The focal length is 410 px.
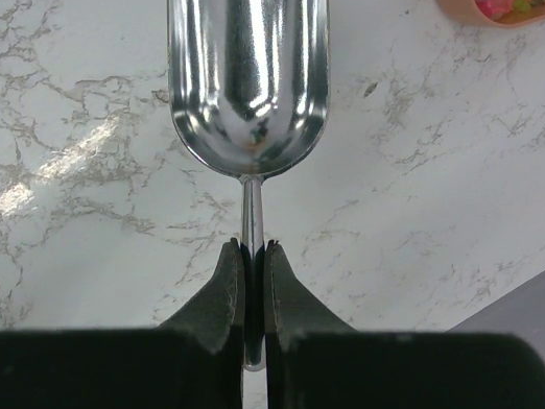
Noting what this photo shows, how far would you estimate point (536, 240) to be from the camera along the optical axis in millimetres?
410

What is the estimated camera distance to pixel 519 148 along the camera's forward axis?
0.36 m

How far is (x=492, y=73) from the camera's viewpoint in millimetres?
322

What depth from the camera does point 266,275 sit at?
11.1 centimetres

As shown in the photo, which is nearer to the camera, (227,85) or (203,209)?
(227,85)

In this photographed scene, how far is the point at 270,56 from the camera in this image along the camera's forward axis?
0.438 ft

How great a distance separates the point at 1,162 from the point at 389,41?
0.918 feet

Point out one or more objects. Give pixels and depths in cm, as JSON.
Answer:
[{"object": "silver scoop", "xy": [247, 51], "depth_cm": 13.1}]

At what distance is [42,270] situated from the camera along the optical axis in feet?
0.99

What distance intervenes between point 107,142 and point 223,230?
109 millimetres

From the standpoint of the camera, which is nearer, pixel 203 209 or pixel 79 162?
pixel 79 162

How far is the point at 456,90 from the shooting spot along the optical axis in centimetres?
32.1

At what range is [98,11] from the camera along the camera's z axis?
24.2 centimetres

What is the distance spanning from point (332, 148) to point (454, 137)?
10.7 centimetres

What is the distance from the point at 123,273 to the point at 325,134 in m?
0.19

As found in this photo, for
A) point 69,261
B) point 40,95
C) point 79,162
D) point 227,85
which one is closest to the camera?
point 227,85

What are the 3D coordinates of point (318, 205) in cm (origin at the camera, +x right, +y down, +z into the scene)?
(3.8, 0.0, 33.4)

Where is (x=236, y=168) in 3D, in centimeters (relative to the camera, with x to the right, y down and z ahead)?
(-1.2, -1.2, 13.9)
